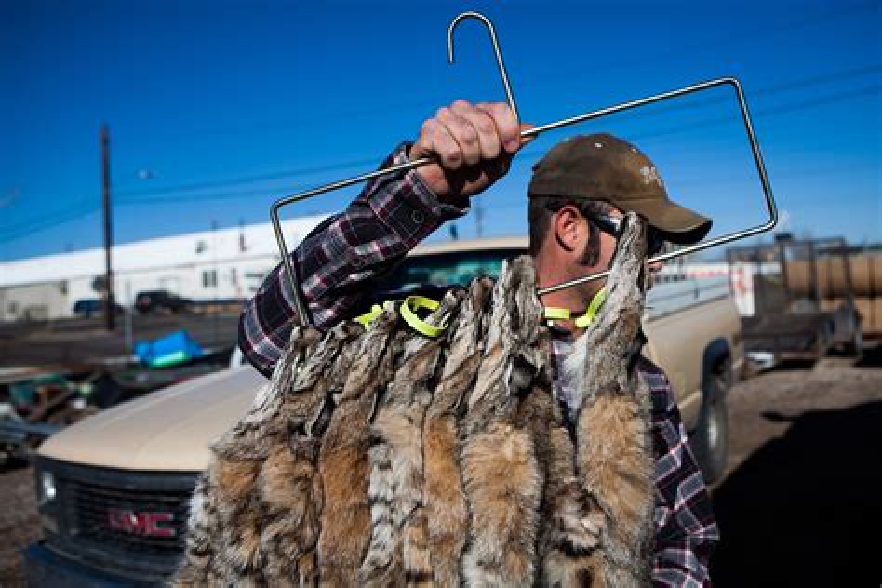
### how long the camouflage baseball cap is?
about 9.4 in

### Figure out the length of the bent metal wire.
about 23.6 in

